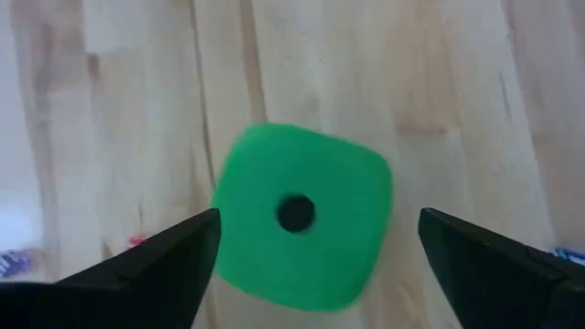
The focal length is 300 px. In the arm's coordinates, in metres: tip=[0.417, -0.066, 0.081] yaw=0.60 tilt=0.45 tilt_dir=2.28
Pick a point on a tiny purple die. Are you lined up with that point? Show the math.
Tiny purple die: pixel (15, 260)
Where the gripper would land: (321, 216)
Gap right in the picture: about -0.211 m
Gap up in the picture: about -0.035 m
Picture right, in the arm's axes = (cos(yaw), sin(yaw)) = (cos(0.60), sin(0.60)) = (0.825, 0.565)
Picture up, in the arm's axes = (-sin(yaw), cos(yaw)) = (-0.565, 0.825)
Move = gap right * picture right + gap up * picture up = -0.211 * (0.825, 0.565) + (-0.035) * (-0.565, 0.825) = (-0.154, -0.148) m
New position = tip + move = (0.417, -0.066) + (-0.154, -0.148) = (0.263, -0.214) m
Length of the move = sqrt((-0.154)^2 + (-0.148)^2) = 0.214 m
Lined up (within 0.02 m)? 0.214 >= 0.02, so no
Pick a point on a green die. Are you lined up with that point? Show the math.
Green die: pixel (303, 196)
Where the gripper would land: (321, 216)
Gap right in the picture: about -0.007 m
Gap up in the picture: about 0.009 m
Picture right, in the arm's axes = (cos(yaw), sin(yaw)) = (cos(0.60), sin(0.60)) = (0.825, 0.565)
Picture up, in the arm's axes = (-sin(yaw), cos(yaw)) = (-0.565, 0.825)
Move = gap right * picture right + gap up * picture up = -0.007 * (0.825, 0.565) + 0.009 * (-0.565, 0.825) = (-0.011, 0.003) m
New position = tip + move = (0.417, -0.066) + (-0.011, 0.003) = (0.406, -0.063) m
Length of the move = sqrt((-0.011)^2 + 0.003^2) = 0.011 m
Lined up (within 0.02 m)? 0.011 < 0.02, so yes
